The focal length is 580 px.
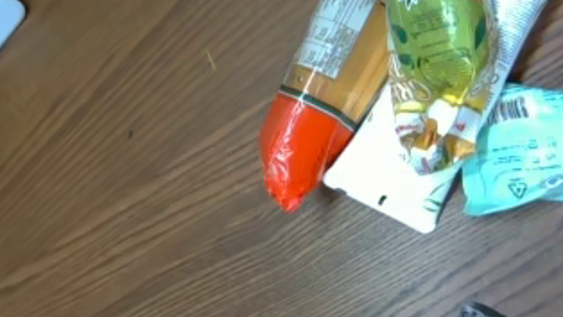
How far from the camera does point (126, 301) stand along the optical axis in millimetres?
474

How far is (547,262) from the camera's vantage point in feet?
1.240

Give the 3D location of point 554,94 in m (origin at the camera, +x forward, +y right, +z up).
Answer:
(0.357, 0.149, 0.037)

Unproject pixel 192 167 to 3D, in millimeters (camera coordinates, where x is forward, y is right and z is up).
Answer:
(464, -72, -7)

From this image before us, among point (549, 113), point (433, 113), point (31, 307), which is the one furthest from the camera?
point (31, 307)

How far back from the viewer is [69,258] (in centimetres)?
49.9

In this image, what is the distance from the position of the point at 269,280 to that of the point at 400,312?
0.090 m

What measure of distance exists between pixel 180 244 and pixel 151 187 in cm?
5.4

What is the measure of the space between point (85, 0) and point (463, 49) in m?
0.356

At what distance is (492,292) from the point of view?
38.6 cm

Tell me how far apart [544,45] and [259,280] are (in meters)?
0.241

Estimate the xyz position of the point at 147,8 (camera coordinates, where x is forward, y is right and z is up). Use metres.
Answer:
(0.496, -0.118, 0.133)

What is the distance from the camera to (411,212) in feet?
1.292

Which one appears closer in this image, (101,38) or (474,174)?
(474,174)

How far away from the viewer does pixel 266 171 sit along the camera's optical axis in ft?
1.231

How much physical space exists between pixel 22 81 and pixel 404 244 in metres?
0.383

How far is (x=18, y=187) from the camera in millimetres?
528

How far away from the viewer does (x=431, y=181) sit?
38.2 centimetres

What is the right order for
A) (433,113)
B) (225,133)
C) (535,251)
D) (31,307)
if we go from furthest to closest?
1. (31,307)
2. (225,133)
3. (535,251)
4. (433,113)

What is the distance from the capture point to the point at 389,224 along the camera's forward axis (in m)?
0.410

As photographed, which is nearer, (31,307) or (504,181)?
(504,181)

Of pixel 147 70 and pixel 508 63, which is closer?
pixel 508 63

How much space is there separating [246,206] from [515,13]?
0.217 meters
